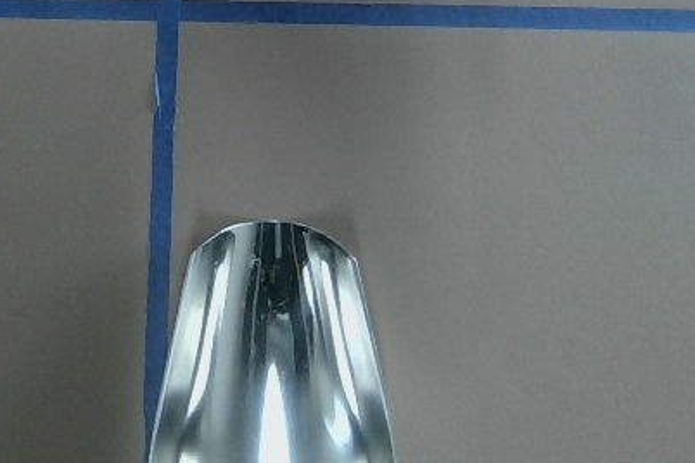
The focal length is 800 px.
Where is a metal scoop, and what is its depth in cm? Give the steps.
Pixel: (268, 403)
Opposite edges: (163, 376), (381, 376)
Span in the image = 381 - 163 = 218 px
Real span ≈ 9.1 cm
Distance from the camera = focal length · real span / span in the image = 800 · 9.1 / 218 = 33.4 cm
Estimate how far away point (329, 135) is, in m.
0.357
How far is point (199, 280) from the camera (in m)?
0.344
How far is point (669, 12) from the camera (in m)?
0.356
